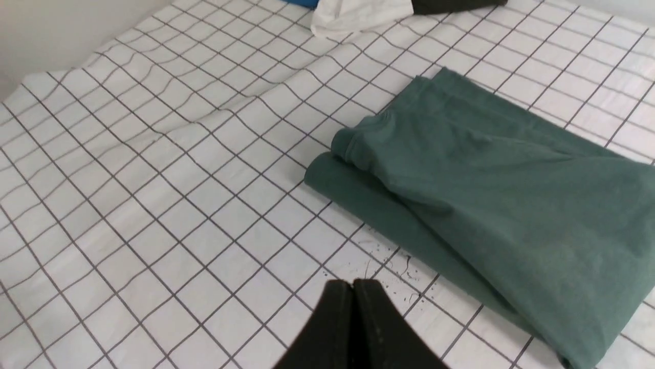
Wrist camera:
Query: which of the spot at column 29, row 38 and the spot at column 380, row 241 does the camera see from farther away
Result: spot at column 29, row 38
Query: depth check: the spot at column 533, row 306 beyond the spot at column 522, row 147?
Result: Nope.
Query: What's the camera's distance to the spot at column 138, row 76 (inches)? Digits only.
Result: 29.6
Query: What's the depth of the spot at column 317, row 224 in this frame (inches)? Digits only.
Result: 20.4
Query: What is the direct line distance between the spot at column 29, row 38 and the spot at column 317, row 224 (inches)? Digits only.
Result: 22.5
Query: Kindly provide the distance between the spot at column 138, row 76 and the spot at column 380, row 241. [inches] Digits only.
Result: 20.0
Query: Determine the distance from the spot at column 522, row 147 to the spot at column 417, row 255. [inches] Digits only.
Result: 7.1
